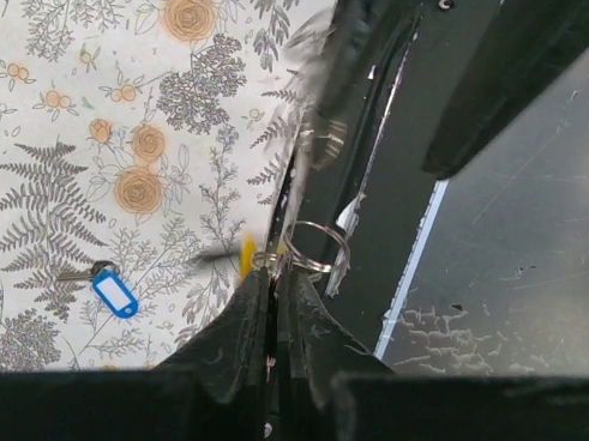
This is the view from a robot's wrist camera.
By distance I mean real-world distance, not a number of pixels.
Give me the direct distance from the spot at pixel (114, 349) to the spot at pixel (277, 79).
around 10.9 inches

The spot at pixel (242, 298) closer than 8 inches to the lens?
yes

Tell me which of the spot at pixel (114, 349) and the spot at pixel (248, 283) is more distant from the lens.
the spot at pixel (114, 349)

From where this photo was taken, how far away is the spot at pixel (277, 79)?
around 16.3 inches

